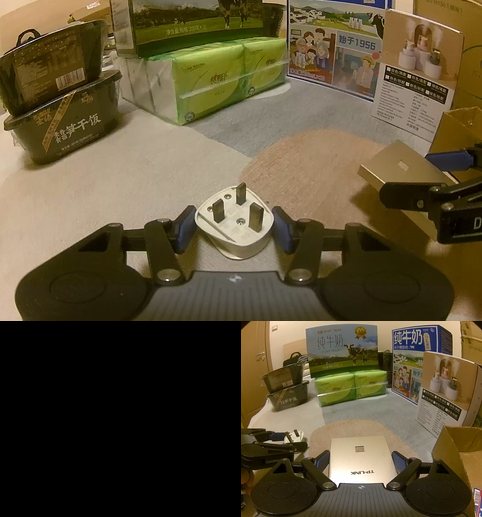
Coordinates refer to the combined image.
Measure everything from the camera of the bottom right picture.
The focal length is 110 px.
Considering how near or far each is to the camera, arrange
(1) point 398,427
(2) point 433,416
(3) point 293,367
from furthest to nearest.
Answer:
(3) point 293,367, (1) point 398,427, (2) point 433,416

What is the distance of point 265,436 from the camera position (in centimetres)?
16.4

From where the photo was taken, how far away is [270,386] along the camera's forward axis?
0.315m

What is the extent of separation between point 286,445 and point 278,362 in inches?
60.29

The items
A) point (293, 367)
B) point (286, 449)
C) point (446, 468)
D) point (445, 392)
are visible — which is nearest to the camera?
point (446, 468)

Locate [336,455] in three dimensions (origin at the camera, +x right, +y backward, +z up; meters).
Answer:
(-0.028, -0.129, -0.036)

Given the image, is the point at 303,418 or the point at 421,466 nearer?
the point at 421,466

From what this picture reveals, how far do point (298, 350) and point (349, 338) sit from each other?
1.183m

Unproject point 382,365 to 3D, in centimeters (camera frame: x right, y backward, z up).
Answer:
(9.7, -44.4, 26.8)

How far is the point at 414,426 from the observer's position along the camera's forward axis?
251 mm

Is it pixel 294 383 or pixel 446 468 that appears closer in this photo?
pixel 446 468

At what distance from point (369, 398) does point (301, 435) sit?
262 mm

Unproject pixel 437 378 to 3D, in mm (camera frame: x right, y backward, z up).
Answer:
(153, -171, 93)

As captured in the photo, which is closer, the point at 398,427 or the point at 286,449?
the point at 286,449

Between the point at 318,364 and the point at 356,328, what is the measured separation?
196 mm

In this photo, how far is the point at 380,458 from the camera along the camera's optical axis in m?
0.126

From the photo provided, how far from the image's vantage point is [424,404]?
230 millimetres

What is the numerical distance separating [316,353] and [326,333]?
0.083 m

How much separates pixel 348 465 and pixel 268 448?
0.379 feet

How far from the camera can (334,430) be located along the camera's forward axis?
0.831 ft

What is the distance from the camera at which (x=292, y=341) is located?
92.4cm

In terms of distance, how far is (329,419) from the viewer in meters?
0.293

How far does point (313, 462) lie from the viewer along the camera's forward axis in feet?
0.301
